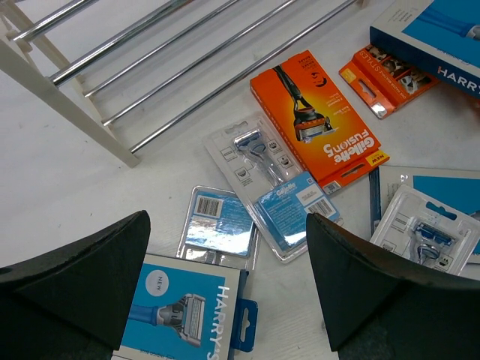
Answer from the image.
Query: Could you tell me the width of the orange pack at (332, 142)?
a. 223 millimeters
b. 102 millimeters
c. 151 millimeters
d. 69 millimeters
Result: b
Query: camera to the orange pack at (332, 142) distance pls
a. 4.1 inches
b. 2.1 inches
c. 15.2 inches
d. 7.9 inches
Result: c
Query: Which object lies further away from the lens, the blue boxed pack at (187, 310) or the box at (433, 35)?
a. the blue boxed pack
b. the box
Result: b
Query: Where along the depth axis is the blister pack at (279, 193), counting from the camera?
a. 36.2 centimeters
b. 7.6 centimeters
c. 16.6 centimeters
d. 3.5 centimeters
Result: a
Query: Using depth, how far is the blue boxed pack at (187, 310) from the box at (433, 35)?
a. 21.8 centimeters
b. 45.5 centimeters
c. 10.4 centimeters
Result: b
